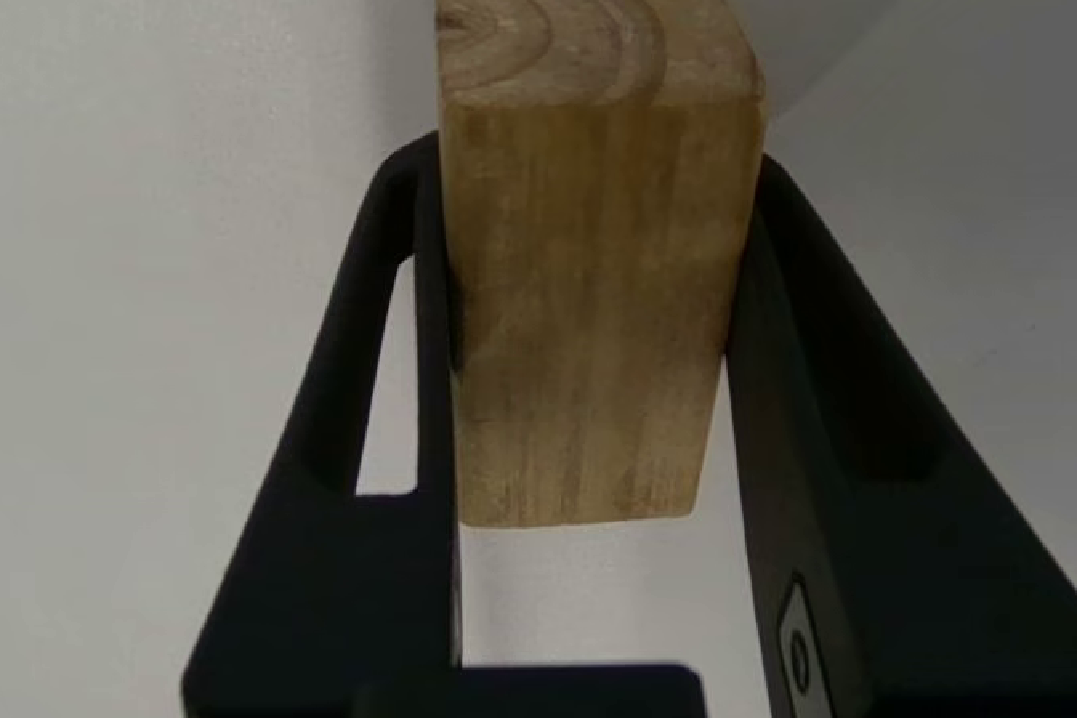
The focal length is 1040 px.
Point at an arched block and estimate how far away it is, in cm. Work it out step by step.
Pixel: (595, 266)
Edges: (448, 246), (746, 239)
Size in pixels = sqrt((746 - 448)^2 + (246 - 239)^2) = 298 px
Real size: about 2.6 cm
Distance from the camera = focal length * real size / size in pixels = 1040 * 2.6 / 298 = 9.1 cm
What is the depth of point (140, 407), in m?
0.168
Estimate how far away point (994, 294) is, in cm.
13.1
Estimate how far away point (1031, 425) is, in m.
0.142
